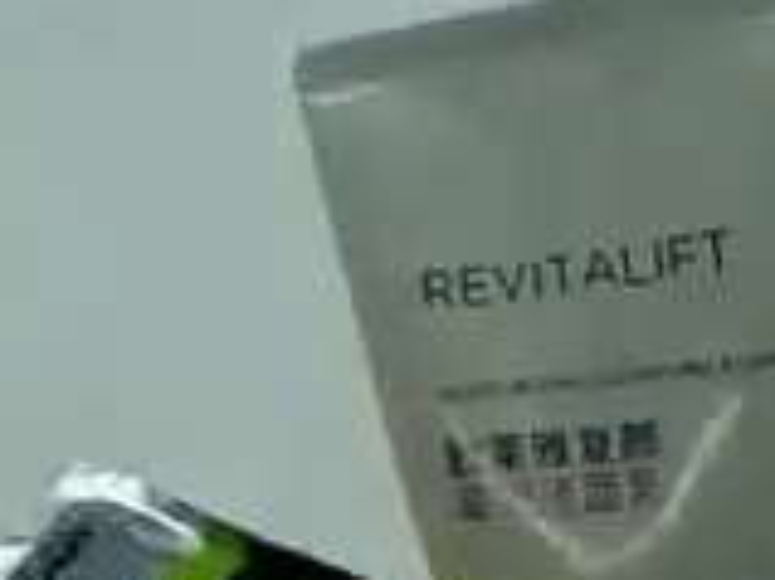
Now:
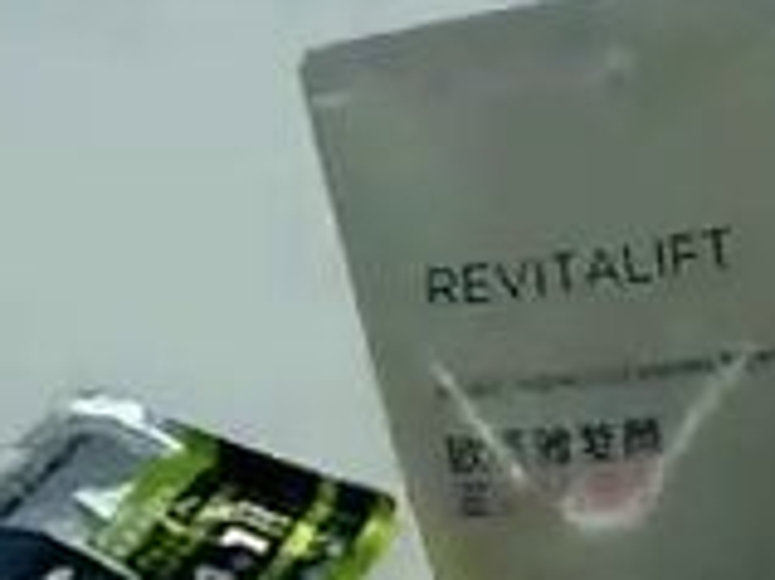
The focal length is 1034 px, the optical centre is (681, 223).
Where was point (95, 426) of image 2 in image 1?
[99, 515]
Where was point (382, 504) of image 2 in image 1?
out of view
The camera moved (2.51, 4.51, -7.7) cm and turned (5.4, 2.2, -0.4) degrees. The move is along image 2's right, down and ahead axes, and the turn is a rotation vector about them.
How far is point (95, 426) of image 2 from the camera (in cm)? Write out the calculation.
Match in image 1: (99, 515)
Lens distortion: too large to triangulate
Estimated depth ≈ 36.3 cm
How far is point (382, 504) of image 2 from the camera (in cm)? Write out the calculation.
Match in image 1: out of view, so can't triangulate
Estimated depth ≈ 35.5 cm
